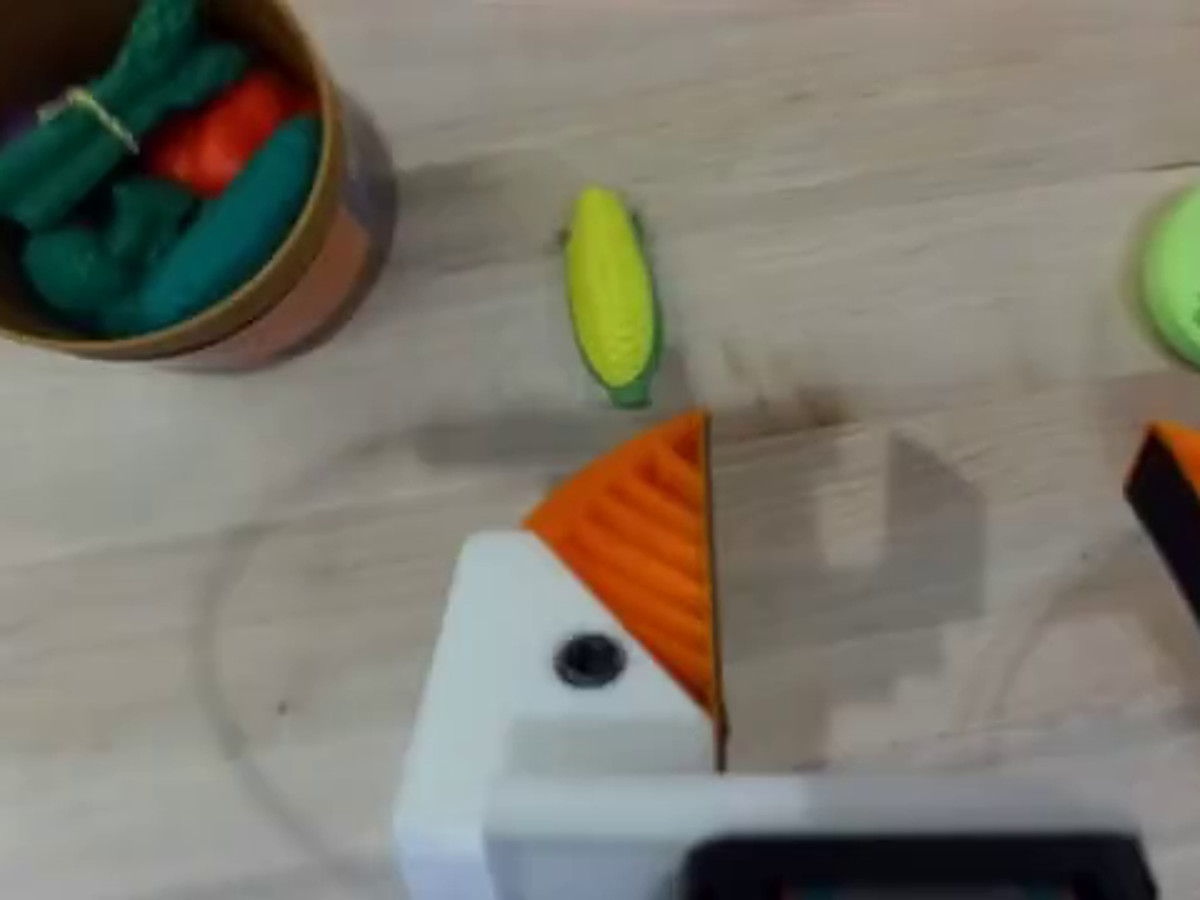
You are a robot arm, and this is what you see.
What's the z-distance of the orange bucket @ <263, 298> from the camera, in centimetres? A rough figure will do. Approximately 31 cm.
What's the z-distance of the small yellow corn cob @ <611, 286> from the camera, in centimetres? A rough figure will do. Approximately 37 cm.
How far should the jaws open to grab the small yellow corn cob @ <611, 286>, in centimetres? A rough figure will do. About 4 cm.
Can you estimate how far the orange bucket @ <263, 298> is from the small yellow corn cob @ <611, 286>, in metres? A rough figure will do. Best guess: 0.13 m.
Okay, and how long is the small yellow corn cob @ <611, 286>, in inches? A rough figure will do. Approximately 4 in.
